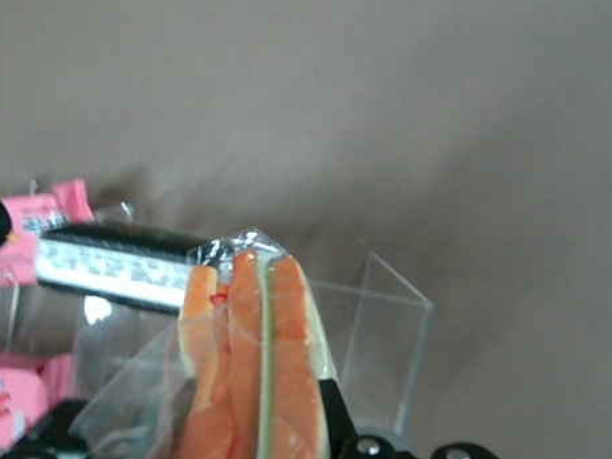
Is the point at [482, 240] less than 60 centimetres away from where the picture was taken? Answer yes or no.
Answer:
yes
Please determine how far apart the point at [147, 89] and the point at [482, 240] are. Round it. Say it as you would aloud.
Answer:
twenty-five centimetres
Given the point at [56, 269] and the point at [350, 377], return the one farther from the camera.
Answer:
the point at [350, 377]
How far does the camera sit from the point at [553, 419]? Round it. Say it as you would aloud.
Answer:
thirty-five centimetres
